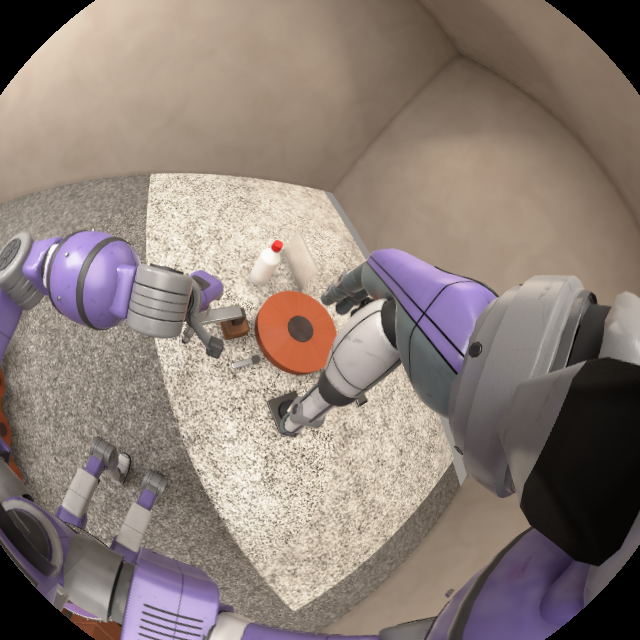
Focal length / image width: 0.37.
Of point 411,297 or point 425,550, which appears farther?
point 425,550

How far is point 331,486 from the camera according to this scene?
0.584 m

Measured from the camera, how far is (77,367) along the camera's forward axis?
2.509 feet

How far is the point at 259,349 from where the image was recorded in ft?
2.203

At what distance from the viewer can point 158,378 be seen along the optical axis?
3.388ft

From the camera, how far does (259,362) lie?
0.654m

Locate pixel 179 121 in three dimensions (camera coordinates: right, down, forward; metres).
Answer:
(-1.149, -1.623, 1.189)

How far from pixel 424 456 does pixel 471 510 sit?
5.417 ft

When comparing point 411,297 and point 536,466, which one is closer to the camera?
point 536,466

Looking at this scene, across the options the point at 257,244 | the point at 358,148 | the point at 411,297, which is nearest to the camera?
the point at 411,297

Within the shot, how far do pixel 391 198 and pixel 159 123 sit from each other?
7.842 ft

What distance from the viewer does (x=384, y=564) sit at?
1.072 meters

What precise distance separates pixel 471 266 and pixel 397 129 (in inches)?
68.25

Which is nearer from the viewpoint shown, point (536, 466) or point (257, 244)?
point (536, 466)

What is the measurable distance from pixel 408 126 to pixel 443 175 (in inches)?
29.78

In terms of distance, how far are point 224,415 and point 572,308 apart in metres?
0.637

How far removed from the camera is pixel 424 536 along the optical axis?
1344 millimetres

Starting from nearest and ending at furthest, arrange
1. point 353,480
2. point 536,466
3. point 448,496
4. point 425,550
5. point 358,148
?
point 536,466 < point 353,480 < point 425,550 < point 448,496 < point 358,148

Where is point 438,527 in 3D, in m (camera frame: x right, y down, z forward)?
(1.107, 1.938, 1.389)

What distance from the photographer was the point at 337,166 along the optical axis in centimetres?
246.1

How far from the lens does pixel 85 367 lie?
797mm

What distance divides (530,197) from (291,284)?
2.056 meters

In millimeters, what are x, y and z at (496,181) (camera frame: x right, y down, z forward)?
(1526, -1197, 1381)
